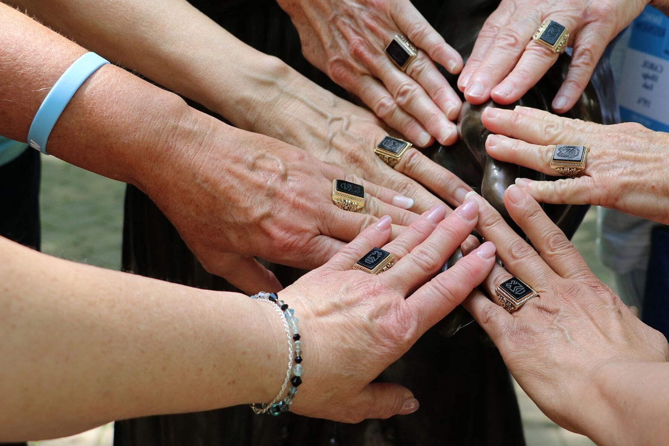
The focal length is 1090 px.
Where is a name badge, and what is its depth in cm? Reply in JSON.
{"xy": [650, 69], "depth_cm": 94.7}
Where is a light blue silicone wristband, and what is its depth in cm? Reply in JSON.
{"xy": [61, 98], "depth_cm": 60.4}
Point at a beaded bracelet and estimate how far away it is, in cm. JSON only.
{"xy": [290, 355], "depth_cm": 55.8}
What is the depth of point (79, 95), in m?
0.610
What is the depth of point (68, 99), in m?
0.606
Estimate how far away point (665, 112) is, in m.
0.928
